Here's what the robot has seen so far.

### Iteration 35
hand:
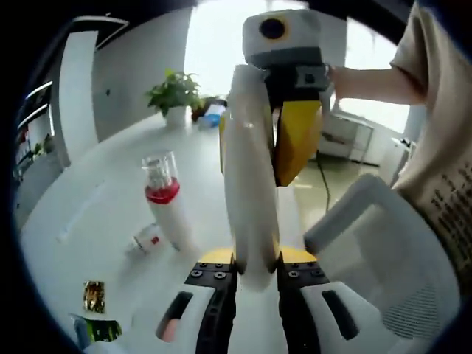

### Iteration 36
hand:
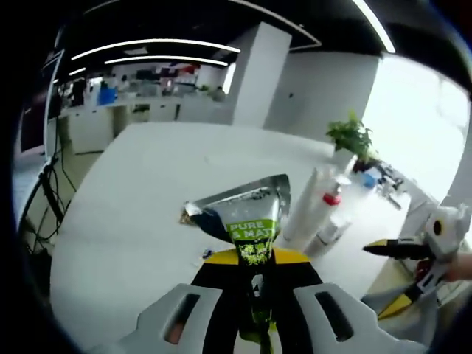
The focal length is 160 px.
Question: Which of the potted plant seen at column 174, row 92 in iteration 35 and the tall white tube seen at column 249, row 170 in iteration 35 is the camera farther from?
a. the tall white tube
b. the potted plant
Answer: b.

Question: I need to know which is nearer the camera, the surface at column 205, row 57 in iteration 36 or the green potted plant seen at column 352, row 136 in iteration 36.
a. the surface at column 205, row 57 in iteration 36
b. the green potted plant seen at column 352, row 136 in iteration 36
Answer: b.

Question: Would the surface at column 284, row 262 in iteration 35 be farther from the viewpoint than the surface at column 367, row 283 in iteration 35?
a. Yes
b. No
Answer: b.

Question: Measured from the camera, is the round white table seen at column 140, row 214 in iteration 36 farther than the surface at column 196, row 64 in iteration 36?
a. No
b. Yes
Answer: a.

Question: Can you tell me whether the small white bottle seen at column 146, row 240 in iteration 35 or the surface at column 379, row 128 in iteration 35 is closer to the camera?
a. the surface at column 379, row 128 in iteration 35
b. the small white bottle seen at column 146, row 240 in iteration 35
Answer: b.

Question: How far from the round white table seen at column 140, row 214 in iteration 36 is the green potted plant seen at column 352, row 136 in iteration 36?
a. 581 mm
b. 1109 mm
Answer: b.

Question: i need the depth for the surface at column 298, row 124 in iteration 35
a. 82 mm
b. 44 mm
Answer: a.

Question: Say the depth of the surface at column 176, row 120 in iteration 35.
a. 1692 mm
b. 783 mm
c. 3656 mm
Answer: b.

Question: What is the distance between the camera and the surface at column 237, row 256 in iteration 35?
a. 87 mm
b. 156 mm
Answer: a.

